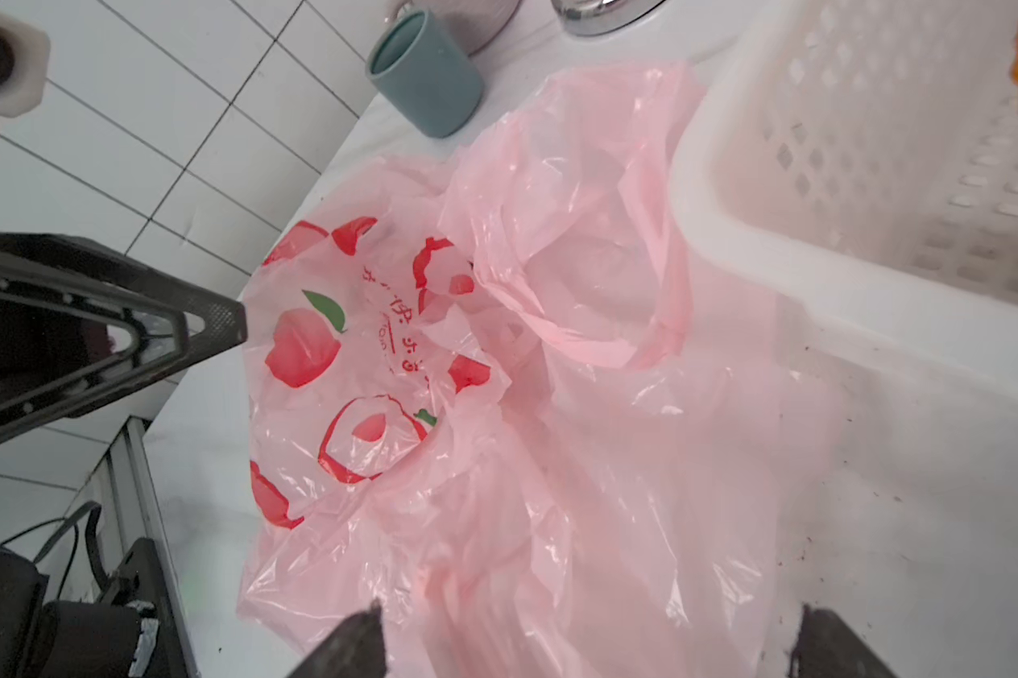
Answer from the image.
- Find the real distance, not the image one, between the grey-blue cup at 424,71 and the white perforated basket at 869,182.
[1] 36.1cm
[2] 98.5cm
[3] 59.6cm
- [1] 36.1cm
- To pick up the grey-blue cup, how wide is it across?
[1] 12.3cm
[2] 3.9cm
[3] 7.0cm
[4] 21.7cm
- [3] 7.0cm
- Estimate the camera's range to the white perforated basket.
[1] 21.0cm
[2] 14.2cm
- [1] 21.0cm
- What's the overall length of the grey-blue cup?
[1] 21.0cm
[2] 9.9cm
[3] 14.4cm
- [2] 9.9cm
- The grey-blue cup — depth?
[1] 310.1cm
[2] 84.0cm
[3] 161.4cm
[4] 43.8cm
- [4] 43.8cm
